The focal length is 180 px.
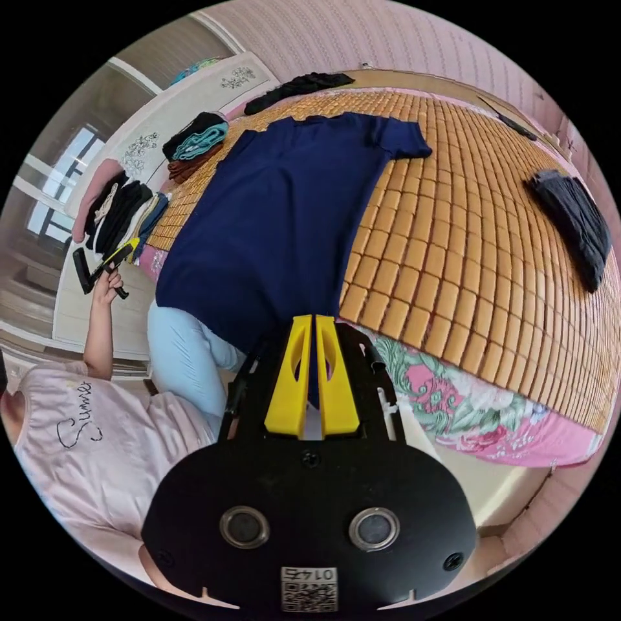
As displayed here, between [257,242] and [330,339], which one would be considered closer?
[330,339]

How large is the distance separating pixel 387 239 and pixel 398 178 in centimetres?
12.3

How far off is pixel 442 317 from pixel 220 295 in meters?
0.318

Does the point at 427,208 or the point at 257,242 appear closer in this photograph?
the point at 427,208

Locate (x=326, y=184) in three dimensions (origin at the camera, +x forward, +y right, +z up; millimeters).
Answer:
(251, 26, 213)

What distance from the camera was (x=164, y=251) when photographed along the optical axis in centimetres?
41.6

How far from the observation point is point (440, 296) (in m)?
0.166

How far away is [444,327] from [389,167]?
0.263m

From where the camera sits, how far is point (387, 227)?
0.203 meters

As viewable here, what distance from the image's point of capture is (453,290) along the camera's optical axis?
161 millimetres

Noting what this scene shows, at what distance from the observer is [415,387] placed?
166 millimetres

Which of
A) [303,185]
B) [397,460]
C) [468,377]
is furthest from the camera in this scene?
[303,185]

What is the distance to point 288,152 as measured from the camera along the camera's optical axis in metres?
0.292

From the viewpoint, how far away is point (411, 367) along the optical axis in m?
0.169

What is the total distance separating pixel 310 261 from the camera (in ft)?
0.756

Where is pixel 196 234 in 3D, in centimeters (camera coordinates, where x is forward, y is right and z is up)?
(33.6, -25.6, 18.1)

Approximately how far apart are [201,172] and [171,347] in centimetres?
63.5

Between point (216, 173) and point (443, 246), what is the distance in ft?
1.926

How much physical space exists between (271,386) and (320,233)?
21.8 cm

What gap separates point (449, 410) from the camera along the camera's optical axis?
0.149 meters

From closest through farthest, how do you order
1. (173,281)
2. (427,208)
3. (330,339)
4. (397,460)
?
(397,460), (330,339), (427,208), (173,281)

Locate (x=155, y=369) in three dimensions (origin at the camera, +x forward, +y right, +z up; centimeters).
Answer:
(39.8, -44.8, -15.4)
